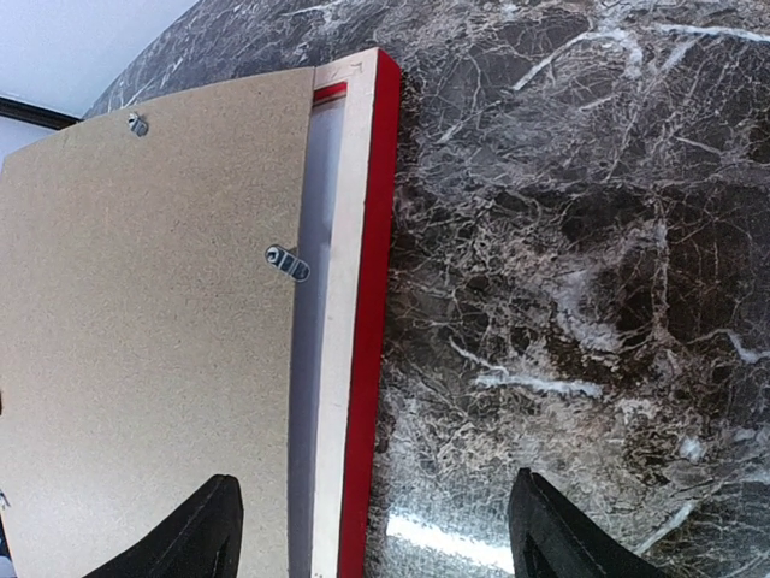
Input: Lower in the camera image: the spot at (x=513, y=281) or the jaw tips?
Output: The jaw tips
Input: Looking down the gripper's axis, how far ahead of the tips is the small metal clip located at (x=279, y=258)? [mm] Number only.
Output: 84
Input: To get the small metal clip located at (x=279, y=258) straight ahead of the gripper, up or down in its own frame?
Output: up
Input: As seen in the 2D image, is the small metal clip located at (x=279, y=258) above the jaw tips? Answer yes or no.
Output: Yes
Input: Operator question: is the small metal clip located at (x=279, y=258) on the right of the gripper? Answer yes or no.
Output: No
